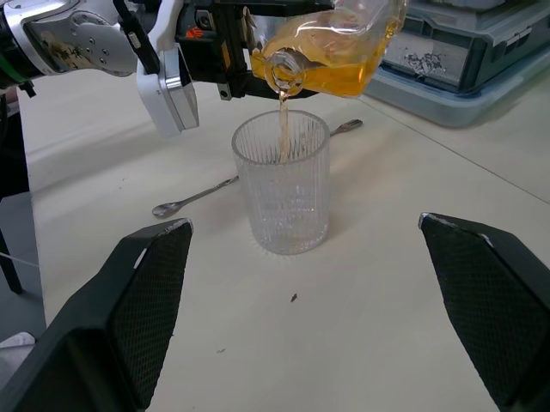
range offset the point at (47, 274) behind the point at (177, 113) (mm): 58
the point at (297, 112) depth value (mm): 254
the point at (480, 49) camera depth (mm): 327
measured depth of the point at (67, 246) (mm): 301
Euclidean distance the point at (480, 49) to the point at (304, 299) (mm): 296
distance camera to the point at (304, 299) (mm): 248
